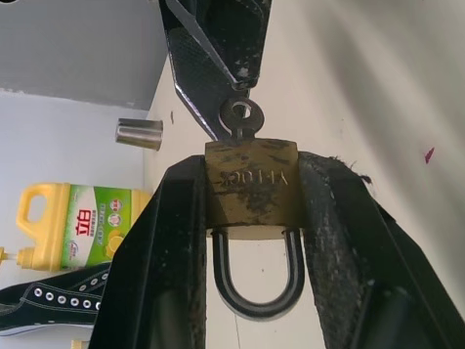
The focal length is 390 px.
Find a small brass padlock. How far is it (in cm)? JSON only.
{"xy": [254, 193], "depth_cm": 9.0}
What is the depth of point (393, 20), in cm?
18.4
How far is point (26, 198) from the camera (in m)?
0.630
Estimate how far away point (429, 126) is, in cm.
15.6
